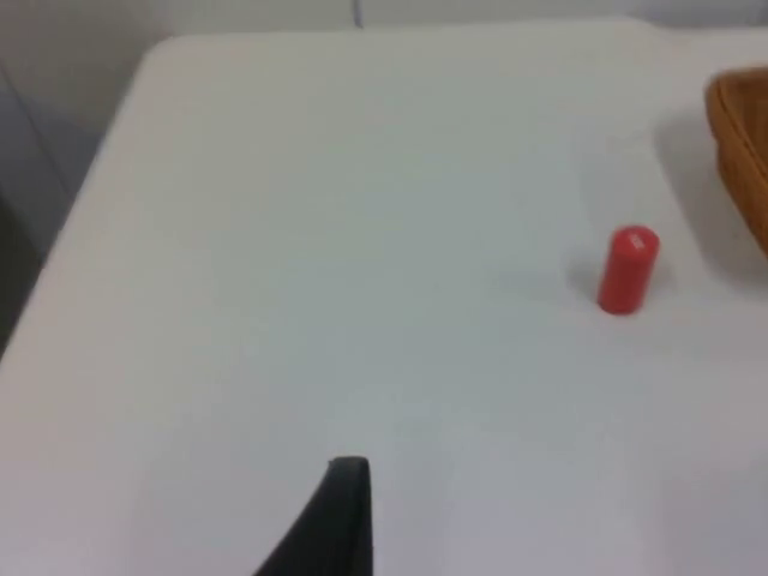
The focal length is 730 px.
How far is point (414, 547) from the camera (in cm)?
39.8
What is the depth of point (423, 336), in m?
0.492
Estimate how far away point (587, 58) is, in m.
0.698
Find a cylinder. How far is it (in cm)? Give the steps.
Pixel: (627, 270)
Edge pixels: (606, 264), (651, 275)
Span in pixels = √((651 - 606)² + (275 - 264)²) = 46 px
Actual span ≈ 2.9 cm
Depth = focal length × actual span / span in pixels = 730 × 2.9 / 46 = 46.0 cm
